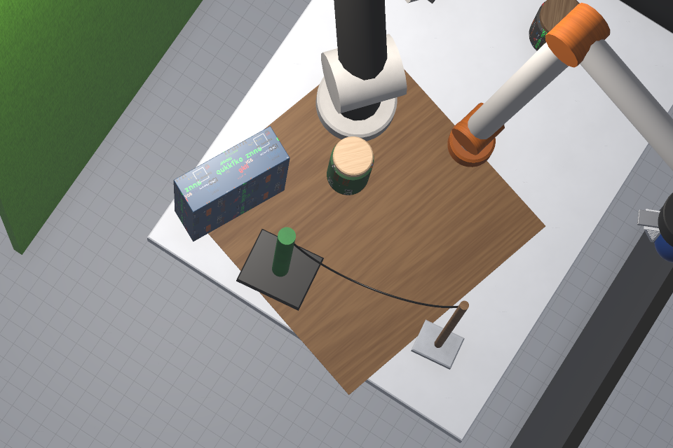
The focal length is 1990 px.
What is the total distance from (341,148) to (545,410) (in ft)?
2.841

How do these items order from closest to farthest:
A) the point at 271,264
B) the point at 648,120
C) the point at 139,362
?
1. the point at 648,120
2. the point at 271,264
3. the point at 139,362

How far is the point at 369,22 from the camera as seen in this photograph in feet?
9.398

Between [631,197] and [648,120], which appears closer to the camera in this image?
[648,120]

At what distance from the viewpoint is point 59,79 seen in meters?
3.405

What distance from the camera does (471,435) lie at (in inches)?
155.00

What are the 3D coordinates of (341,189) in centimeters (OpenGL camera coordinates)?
(0.8, 5.4, -310.0)

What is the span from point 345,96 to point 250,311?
1076mm

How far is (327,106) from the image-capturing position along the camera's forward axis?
123.19 inches

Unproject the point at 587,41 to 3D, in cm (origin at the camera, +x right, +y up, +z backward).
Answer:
(31.2, 22.8, -248.1)

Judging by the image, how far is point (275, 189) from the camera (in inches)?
121.48

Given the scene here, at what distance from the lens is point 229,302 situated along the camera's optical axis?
13.013ft

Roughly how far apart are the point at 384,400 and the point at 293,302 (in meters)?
0.913

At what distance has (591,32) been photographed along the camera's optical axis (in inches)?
97.72

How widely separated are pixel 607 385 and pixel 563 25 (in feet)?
2.243

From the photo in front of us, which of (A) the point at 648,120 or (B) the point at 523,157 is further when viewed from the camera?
(B) the point at 523,157

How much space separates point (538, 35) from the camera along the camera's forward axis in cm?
315.7

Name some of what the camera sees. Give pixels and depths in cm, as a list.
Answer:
- jar (350,166): 302.1 cm
